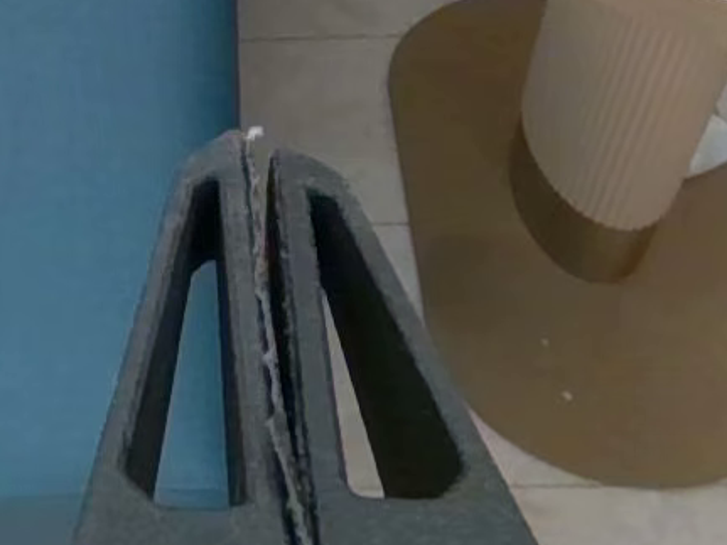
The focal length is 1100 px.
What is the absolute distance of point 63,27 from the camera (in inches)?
30.05

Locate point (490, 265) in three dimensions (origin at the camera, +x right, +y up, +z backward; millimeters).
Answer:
(130, 10, -1267)

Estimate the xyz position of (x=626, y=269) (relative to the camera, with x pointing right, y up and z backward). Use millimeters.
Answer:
(273, 6, -1271)

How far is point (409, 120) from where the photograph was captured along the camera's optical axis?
139.2 centimetres

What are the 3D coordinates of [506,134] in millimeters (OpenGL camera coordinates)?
(164, 170, -1388)

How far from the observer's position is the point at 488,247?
50.53 inches

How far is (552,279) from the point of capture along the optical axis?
1.26 m

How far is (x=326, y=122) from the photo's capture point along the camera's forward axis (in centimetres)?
138.1

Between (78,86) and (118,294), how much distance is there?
18.0 centimetres

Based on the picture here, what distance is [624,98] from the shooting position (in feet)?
3.54

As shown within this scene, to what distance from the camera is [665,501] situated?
3.715 feet

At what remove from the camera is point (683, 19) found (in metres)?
0.39

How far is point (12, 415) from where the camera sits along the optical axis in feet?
1.89
